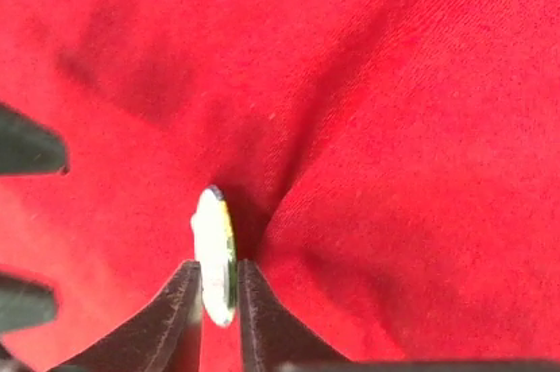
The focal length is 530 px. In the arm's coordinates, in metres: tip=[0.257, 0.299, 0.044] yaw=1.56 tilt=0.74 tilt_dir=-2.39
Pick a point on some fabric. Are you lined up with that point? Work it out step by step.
Fabric: pixel (413, 70)
Going straight down, the gripper lands at: (232, 263)
Offset right in the image ≈ 0.041 m
Offset up in the image ≈ 0.055 m
Image right, in the arm's axes = (cos(yaw), sin(yaw)) = (cos(1.56), sin(1.56)) = (0.011, 1.000)
Image up, in the arm's axes = (-sin(yaw), cos(yaw)) = (-1.000, 0.011)
Move = offset right × image right + offset up × image up = 0.041 × (0.011, 1.000) + 0.055 × (-1.000, 0.011) = (-0.055, 0.042) m
Target = tip + move = (0.257, 0.299) + (-0.055, 0.042) = (0.202, 0.341) m
Length of the move = √((-0.055)² + 0.042²) = 0.069 m
Lined up (within 0.02 m)? 0.069 ≥ 0.02, so no
